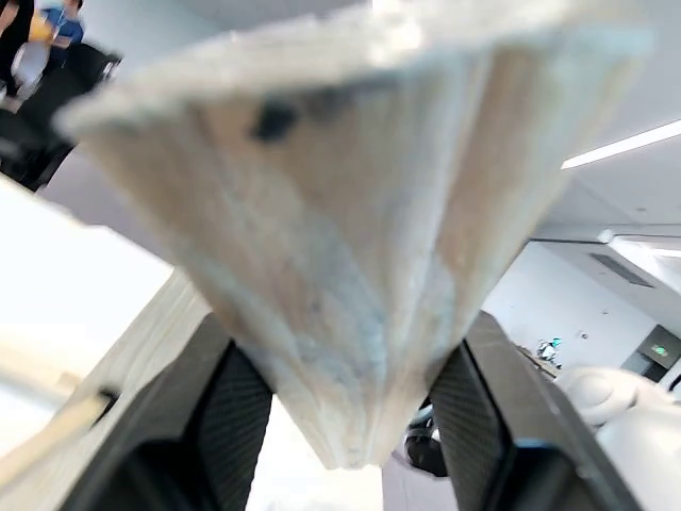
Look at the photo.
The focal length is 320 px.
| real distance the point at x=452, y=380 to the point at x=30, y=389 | 42.1cm. |
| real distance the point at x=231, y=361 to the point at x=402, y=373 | 3.5cm. |
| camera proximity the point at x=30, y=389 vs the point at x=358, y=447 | The point at x=358, y=447. |
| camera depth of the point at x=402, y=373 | 6.8cm. |
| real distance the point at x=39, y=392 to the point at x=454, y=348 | 42.0cm. |
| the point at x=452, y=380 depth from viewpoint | 6.5cm. |
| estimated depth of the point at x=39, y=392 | 31.4cm. |
